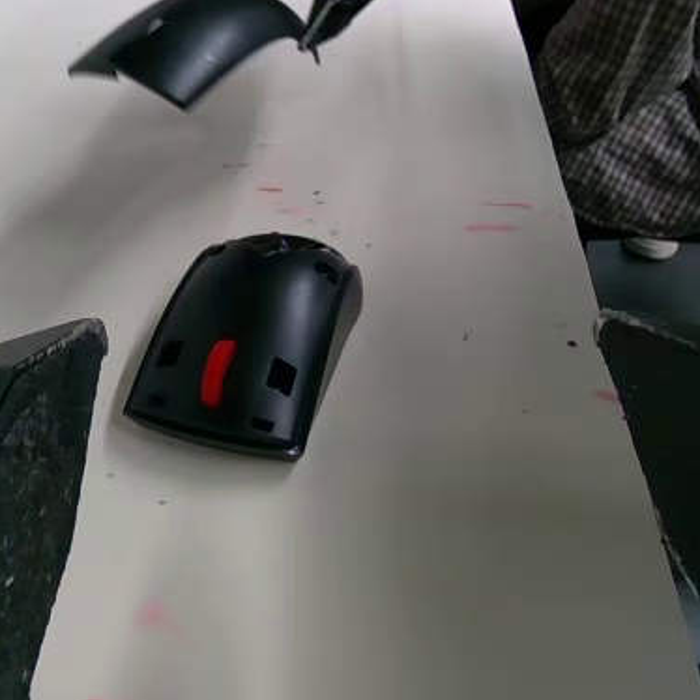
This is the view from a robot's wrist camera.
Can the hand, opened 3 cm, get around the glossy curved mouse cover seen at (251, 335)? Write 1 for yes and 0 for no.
0
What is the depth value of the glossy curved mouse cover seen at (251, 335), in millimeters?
approx. 228 mm
